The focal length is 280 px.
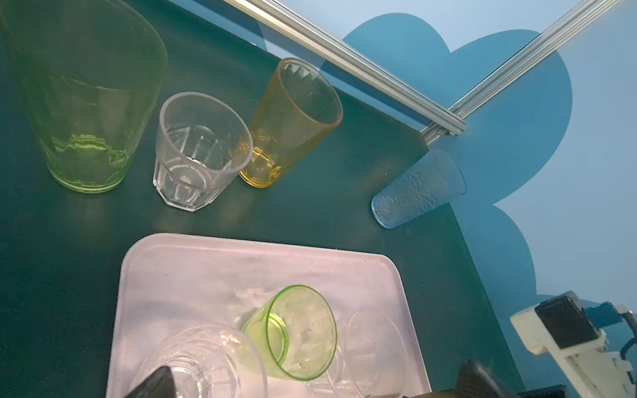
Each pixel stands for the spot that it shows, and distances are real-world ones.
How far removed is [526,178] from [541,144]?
7.2 centimetres

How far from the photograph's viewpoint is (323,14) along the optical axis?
492 mm

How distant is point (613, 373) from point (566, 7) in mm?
663

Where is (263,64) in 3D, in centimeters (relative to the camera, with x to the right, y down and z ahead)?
(-9.4, -21.6, 48.3)

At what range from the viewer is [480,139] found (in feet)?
2.298

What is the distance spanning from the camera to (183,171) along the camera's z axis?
24.3 cm

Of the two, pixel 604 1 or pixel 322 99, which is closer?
pixel 322 99

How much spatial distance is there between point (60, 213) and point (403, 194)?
41.6cm

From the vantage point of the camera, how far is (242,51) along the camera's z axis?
18.16 inches

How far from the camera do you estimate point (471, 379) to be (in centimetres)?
8.2

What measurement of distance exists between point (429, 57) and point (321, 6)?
0.266m

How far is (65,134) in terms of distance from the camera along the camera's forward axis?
184 millimetres

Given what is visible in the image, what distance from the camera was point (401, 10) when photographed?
20.14 inches

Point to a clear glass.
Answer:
(201, 372)

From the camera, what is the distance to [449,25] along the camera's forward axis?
1.812ft

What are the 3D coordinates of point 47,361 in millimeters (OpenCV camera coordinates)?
(-190, 106, 193)

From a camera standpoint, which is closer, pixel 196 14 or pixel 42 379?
pixel 42 379

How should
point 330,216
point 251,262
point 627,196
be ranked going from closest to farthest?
point 251,262 < point 330,216 < point 627,196
